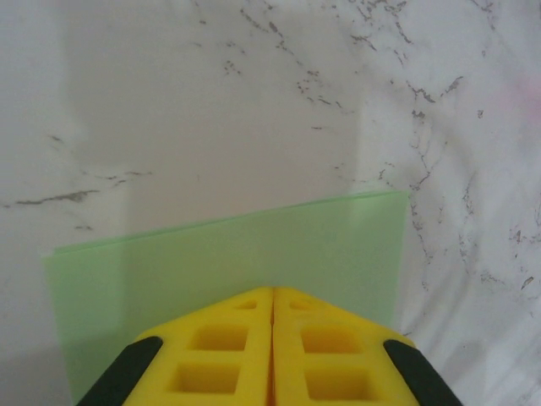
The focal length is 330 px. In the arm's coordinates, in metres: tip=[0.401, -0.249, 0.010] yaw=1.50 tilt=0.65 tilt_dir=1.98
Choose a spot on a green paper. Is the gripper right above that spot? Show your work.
Green paper: pixel (333, 249)
Going straight down, the gripper lands at: (272, 304)
Gap right in the image ≈ 0.021 m
Gap up in the image ≈ 0.014 m
Image right, in the arm's axes = (cos(yaw), sin(yaw)) = (cos(1.50), sin(1.50)) = (0.071, 0.997)
Image up, in the arm's axes = (-sin(yaw), cos(yaw)) = (-0.997, 0.071)
Move = gap right * image right + gap up * image up = 0.021 * (0.071, 0.997) + 0.014 * (-0.997, 0.071) = (-0.012, 0.022) m
Goal = tip + move = (0.401, -0.249) + (-0.012, 0.022) = (0.389, -0.227) m
Distance to move = sqrt((-0.012)^2 + 0.022^2) = 0.025 m
Lined up (within 0.02 m)? 0.025 >= 0.02, so no
